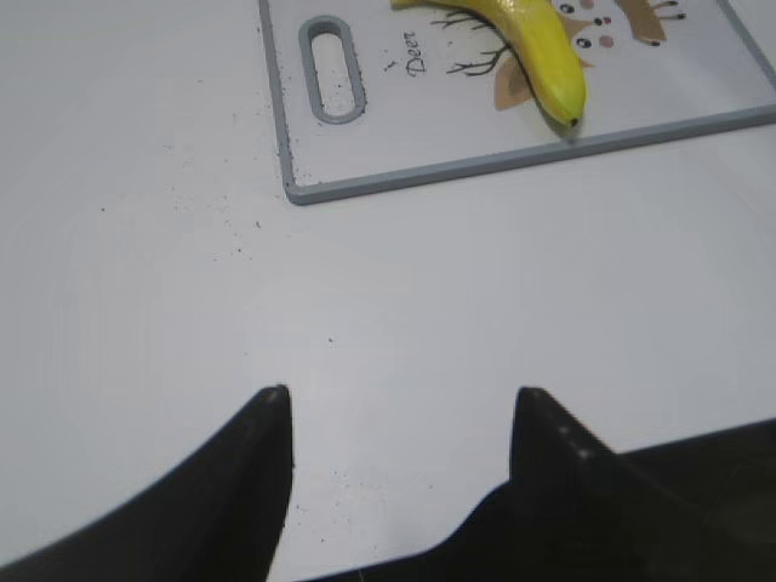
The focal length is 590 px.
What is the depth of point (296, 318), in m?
0.35
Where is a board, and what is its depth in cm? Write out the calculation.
Position in the image: (434, 91)
Opposite edges: (273, 103), (752, 38)
Size in pixels = sqrt((752 - 273)**2 + (103 - 38)**2) = 483 px
Real size ~ 35.0 cm
Distance = focal length * real size / size in pixels = 590 * 35.0 / 483 = 42.8 cm
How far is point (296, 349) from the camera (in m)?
0.35
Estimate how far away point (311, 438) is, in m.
0.32
